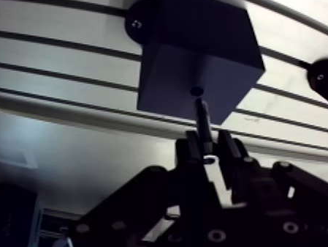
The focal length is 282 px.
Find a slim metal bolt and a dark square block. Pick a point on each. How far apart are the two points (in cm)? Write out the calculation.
Slim metal bolt: pixel (202, 116), depth ≈ 18.6 cm
Dark square block: pixel (200, 45), depth ≈ 17.5 cm
Offset across the image ≈ 4.5 cm
Depth offset = 18.6 − 17.5 = 1.1 cm
Distance = √(offset across the image² + depth offset²) = √(4.5² + 1.1²) = 4.6 cm
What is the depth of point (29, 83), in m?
0.312
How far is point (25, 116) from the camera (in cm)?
35.1
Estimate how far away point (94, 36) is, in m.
0.251
